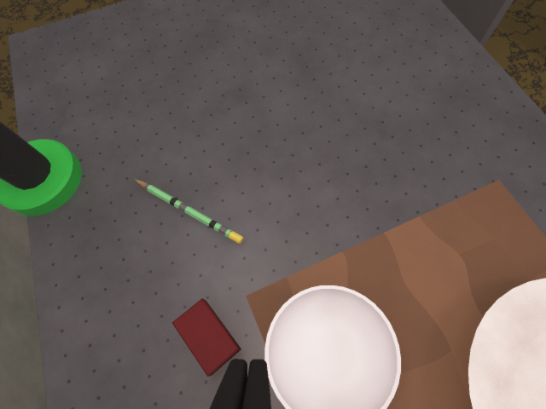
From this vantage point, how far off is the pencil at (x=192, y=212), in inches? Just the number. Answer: 14.4
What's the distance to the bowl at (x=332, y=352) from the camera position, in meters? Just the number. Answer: 0.307
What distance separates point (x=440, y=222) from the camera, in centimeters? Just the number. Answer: 35.6
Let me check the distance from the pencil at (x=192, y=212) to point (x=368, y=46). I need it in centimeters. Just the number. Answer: 32.3
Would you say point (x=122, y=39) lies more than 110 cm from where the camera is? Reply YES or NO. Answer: NO
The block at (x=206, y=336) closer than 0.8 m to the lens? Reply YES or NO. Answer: YES
